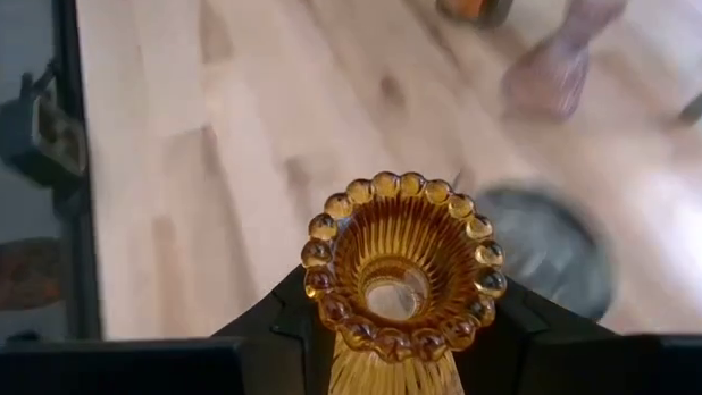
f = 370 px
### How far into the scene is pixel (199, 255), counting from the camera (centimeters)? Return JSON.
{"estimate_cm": 26.1}

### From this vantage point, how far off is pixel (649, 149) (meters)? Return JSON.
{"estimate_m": 0.314}

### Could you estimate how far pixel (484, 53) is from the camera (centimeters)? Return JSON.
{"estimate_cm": 37.0}

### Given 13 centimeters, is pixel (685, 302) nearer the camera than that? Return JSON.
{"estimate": false}

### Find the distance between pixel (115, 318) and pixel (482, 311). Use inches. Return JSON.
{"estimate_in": 9.9}

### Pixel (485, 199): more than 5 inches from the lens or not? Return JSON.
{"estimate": true}

